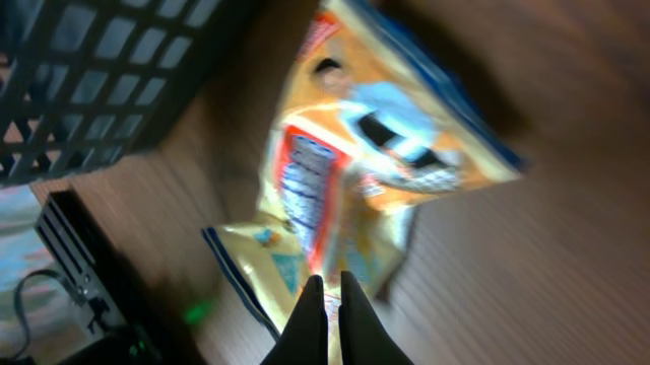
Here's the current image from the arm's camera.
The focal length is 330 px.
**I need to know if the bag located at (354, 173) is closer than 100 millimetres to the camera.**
Nope

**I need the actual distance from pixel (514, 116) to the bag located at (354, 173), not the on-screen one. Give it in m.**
0.099 metres

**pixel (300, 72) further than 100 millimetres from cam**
Yep

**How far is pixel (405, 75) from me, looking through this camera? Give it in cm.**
16.4 centimetres

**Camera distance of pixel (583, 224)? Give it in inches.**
7.2 inches

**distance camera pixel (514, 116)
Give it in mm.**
191 millimetres

